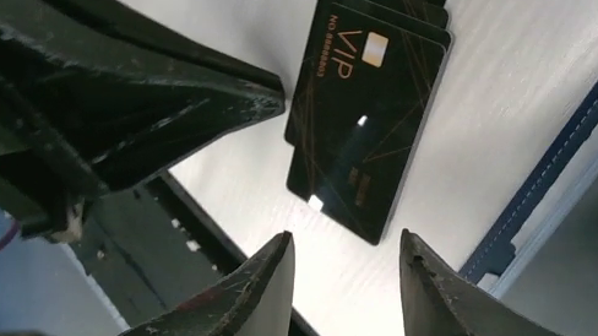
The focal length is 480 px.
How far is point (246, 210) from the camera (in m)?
0.248
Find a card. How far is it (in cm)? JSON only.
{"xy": [376, 70], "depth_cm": 18.2}
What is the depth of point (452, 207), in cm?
17.8
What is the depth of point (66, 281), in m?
0.391
